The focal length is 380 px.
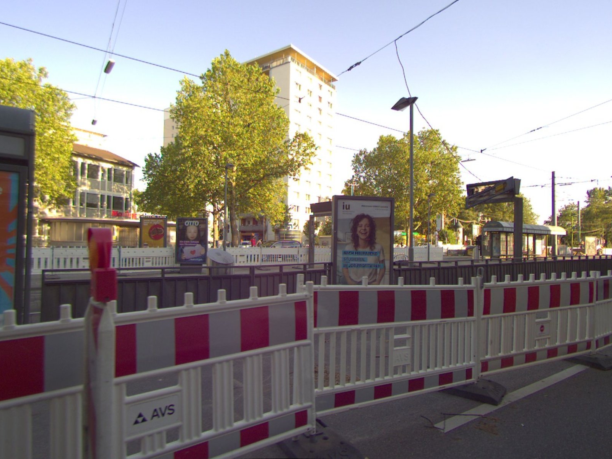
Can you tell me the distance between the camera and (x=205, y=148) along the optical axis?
33.2 metres

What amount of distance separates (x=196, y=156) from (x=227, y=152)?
284cm

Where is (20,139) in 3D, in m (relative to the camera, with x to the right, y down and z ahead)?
(-3.28, -0.99, 4.17)

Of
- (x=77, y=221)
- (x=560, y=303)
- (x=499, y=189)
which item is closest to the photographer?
(x=560, y=303)

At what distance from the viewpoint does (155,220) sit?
20.3m

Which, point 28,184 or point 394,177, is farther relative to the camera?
point 394,177

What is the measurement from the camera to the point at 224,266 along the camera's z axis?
5.80 metres

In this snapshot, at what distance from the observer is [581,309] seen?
4764 mm

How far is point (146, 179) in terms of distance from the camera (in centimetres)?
4447

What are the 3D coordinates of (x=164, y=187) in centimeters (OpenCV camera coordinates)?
(-1823, -521, 4777)

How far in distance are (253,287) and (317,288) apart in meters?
1.86

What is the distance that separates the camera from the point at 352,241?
7.88m

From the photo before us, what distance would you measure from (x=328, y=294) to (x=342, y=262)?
179 centimetres

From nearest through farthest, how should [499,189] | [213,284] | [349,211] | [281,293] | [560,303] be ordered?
[560,303]
[213,284]
[281,293]
[349,211]
[499,189]

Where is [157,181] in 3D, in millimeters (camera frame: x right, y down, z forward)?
(-18450, -5677, 45843)

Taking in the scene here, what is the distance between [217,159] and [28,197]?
1290 inches

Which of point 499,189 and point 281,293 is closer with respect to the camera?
point 281,293

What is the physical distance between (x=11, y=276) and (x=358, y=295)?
5878mm

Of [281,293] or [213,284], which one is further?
[281,293]

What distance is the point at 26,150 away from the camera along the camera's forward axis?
4.18 metres

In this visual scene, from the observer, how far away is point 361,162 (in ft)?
199

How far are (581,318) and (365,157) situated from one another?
178ft

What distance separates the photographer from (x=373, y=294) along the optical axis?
7935 mm
